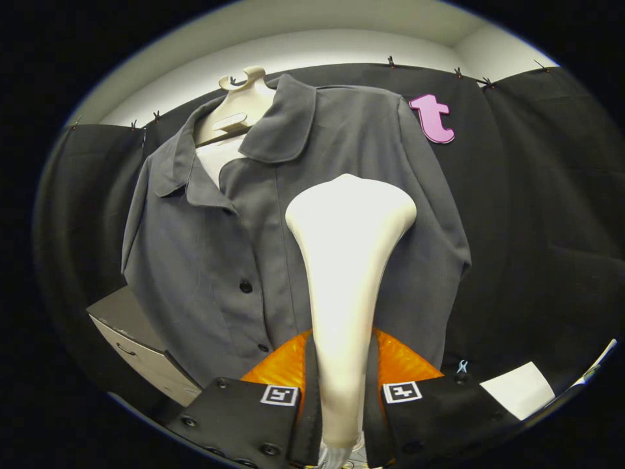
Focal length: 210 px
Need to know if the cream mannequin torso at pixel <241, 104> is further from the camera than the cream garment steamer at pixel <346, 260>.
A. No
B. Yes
B. Yes
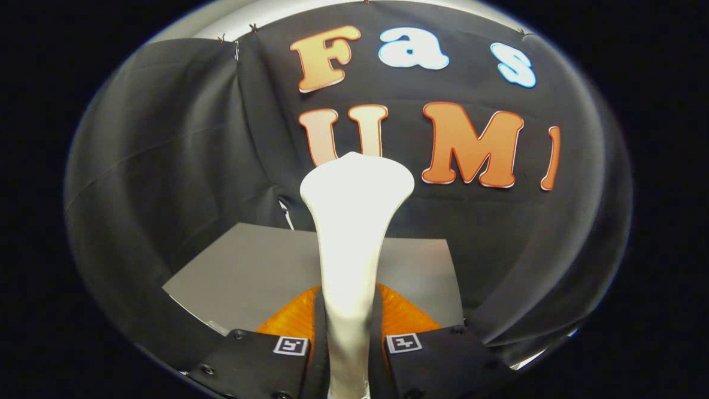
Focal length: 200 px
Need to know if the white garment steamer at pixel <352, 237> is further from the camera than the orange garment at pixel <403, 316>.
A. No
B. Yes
B. Yes
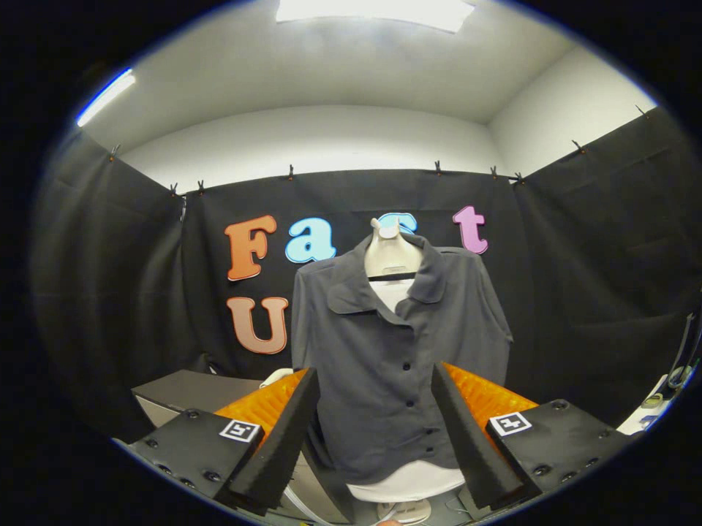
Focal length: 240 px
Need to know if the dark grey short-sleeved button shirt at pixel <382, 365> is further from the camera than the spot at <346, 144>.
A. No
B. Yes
A. No
